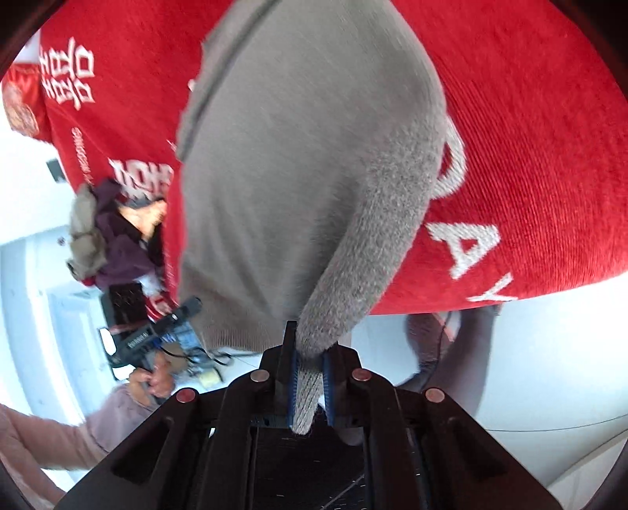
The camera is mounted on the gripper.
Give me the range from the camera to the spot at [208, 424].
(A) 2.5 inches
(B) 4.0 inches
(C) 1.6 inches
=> A
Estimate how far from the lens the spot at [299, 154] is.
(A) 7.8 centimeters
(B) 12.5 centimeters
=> B
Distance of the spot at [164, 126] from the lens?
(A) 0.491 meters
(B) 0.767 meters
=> A
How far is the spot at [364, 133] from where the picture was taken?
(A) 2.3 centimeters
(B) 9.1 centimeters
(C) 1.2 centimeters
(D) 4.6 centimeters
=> B
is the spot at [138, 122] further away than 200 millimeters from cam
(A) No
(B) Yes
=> B
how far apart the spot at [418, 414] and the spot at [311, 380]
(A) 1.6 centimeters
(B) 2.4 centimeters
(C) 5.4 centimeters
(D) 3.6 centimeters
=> C
